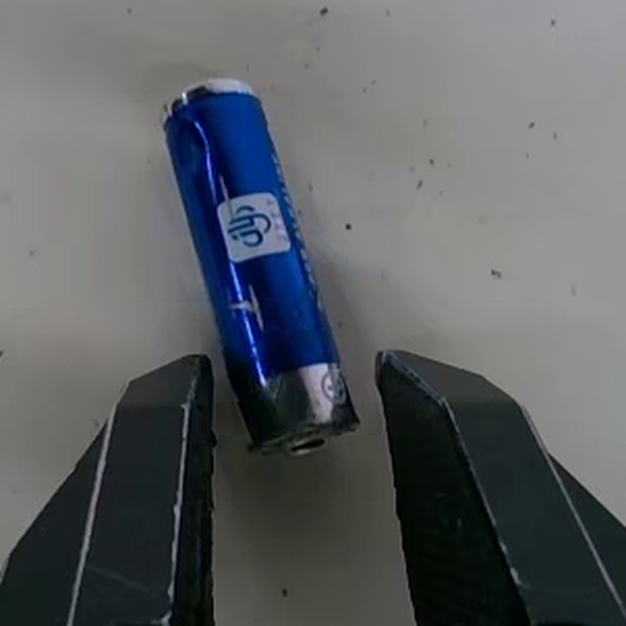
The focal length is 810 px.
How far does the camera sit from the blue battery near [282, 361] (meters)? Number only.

0.095

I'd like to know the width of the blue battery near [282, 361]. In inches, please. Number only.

0.5

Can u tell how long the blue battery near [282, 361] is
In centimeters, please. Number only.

4.7

